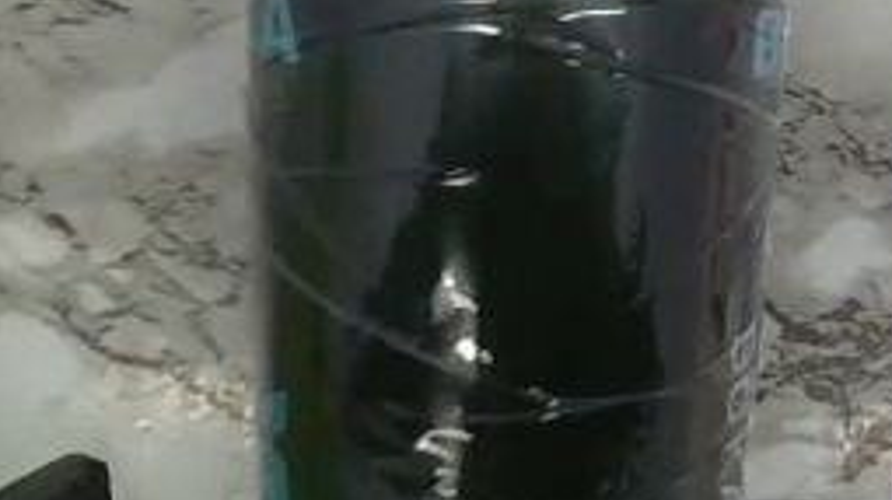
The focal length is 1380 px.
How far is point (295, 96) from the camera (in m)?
0.154
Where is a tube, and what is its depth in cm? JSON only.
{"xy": [522, 333], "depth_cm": 15.4}
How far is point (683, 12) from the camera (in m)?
0.146
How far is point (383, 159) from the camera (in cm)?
15.0
